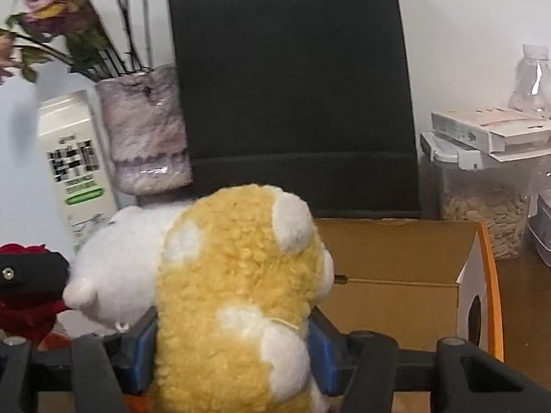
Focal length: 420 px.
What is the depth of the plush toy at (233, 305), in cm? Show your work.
Real size ≈ 4.5 cm
Edge pixels: (157, 304), (311, 308)
Apparent size = √((311 − 157)² + (308 − 304)²) = 154 px
Distance from the camera = focal length × real size ÷ apparent size = 420 × 4.5 ÷ 154 = 12.3 cm
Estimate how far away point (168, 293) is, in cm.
11.9
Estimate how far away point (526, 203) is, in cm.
35.3
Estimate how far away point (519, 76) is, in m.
0.387
